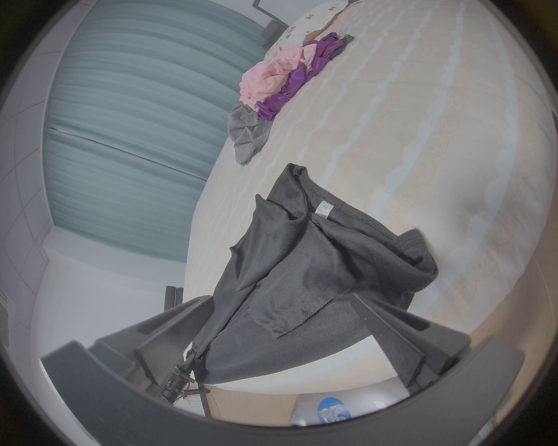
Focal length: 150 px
Input: Depth reading at point <162, 198> (meters)? Return JSON.
Output: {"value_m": 1.532}
Input: Depth reading at point <235, 88> (meters)? Return JSON.
Output: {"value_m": 1.088}
Input: Depth reading at point <309, 182> (meters)? Return JSON.
Output: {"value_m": 0.191}
Input: Depth reading at point <147, 222> (meters)? Return JSON.
Output: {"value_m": 1.642}
Input: Depth reading at point <154, 184> (meters)? Return JSON.
Output: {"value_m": 1.391}
Input: Depth reading at point <371, 315> (meters)? Return JSON.
Output: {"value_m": 0.065}
